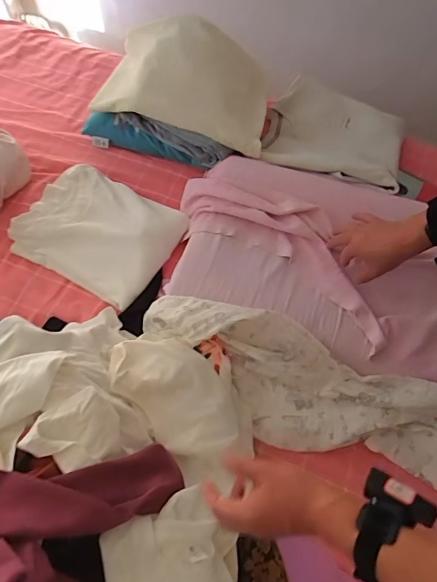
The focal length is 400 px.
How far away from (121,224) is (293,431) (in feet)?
1.78

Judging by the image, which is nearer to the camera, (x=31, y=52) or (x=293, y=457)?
(x=293, y=457)

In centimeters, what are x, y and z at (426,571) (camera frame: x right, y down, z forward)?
(18.0, 24.3, 34.5)

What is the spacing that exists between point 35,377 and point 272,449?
1.405 ft

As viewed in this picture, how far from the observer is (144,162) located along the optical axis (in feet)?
3.28

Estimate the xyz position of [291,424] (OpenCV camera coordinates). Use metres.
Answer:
(0.128, 0.235, 0.698)

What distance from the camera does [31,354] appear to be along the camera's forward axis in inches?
22.94

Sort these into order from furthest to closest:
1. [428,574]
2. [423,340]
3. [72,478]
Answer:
[423,340]
[72,478]
[428,574]

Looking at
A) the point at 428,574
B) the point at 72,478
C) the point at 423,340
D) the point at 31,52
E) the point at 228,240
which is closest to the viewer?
the point at 428,574

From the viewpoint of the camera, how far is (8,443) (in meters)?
0.52

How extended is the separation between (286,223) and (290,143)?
0.31 meters

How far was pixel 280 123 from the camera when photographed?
41.32 inches

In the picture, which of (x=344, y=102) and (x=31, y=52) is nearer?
(x=344, y=102)

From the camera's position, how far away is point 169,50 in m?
0.90

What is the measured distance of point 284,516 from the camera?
0.42 metres

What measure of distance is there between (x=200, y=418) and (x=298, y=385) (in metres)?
0.19

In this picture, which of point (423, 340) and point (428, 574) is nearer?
point (428, 574)

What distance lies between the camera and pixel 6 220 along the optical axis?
91.6 centimetres

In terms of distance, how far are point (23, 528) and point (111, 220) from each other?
1.971ft

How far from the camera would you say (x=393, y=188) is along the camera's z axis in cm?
84.0

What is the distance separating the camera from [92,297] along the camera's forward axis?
82.6 centimetres

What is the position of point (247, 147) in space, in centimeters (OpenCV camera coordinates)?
(6.5, -31.8, 87.9)

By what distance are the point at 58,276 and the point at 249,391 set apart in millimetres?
472
